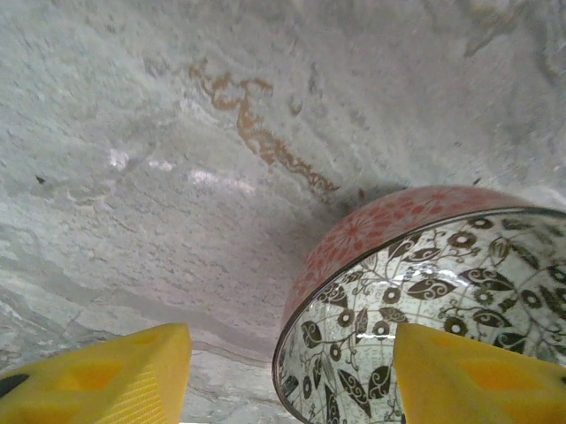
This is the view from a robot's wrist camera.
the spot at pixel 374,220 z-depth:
10.1 centimeters
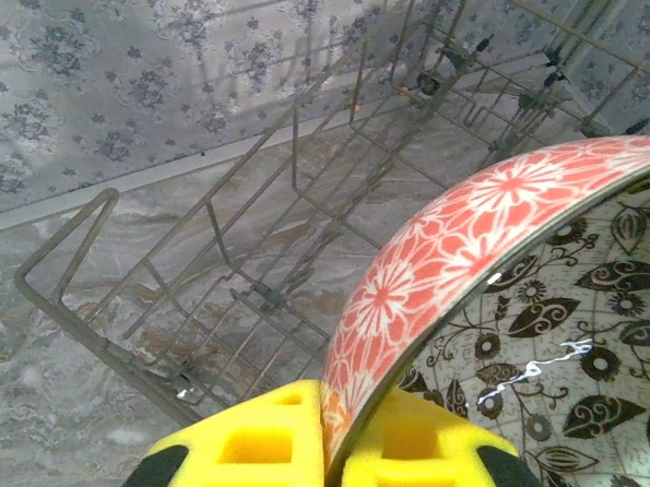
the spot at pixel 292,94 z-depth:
52.5 centimeters
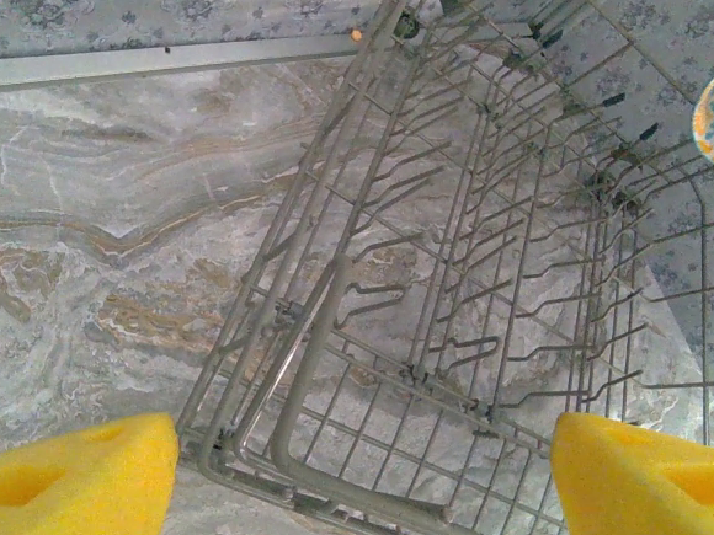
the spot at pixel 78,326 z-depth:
32.1 centimeters
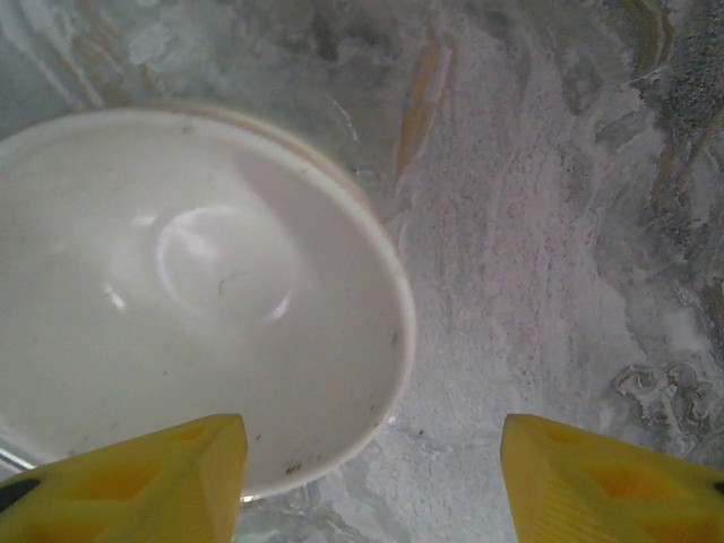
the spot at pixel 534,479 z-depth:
7.6 centimeters
